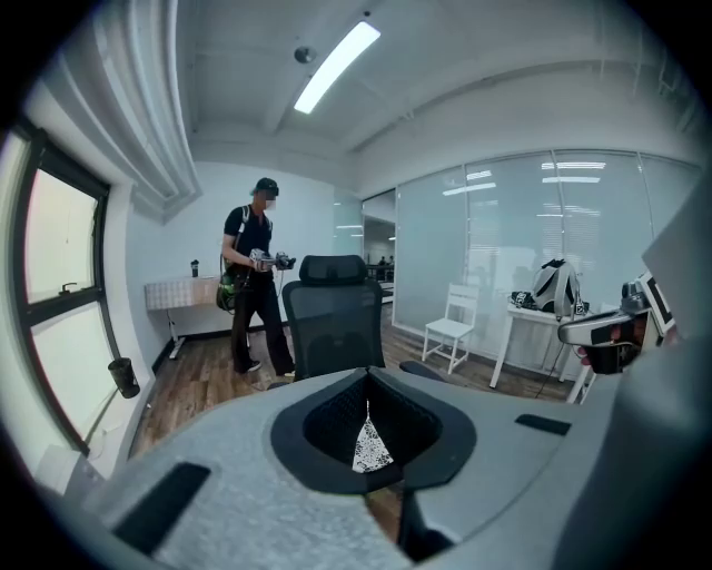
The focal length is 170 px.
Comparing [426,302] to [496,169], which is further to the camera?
[426,302]

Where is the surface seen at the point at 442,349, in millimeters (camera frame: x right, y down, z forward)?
(1022, 800, 1922)

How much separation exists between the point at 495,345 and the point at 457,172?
2174mm

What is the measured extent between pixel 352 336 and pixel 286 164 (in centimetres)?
289.1

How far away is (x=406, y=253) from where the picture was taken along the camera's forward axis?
2493 millimetres

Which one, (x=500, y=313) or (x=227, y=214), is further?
(x=227, y=214)

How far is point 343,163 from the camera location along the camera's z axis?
2.899 m

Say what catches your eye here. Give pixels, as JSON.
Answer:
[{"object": "cushion", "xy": [369, 446]}]

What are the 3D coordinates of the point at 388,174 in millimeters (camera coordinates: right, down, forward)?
(484, -1903, 2567)

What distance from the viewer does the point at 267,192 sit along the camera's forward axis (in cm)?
106.9

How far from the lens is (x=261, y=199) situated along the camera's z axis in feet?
3.555

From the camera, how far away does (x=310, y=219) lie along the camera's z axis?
8.597ft

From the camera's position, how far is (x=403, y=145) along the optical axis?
227.0cm

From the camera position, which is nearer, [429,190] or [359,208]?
[429,190]

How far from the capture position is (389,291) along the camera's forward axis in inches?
161.00

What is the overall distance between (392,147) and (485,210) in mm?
1973

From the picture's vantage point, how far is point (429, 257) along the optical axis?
2202 mm

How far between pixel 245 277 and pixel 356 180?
9.736ft
